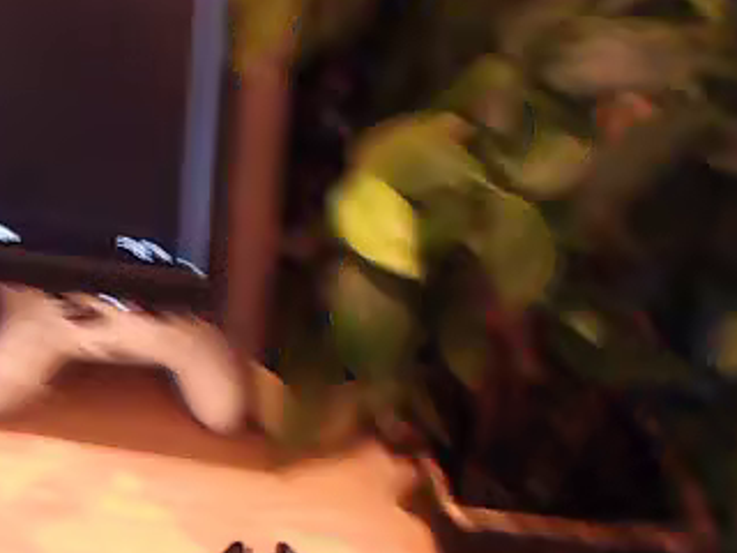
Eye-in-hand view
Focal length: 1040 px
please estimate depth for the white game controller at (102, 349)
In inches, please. 23.9 in
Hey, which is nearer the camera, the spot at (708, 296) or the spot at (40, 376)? the spot at (708, 296)
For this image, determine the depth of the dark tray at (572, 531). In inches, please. 18.8 in
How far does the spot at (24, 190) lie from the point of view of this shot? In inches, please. 18.6 in
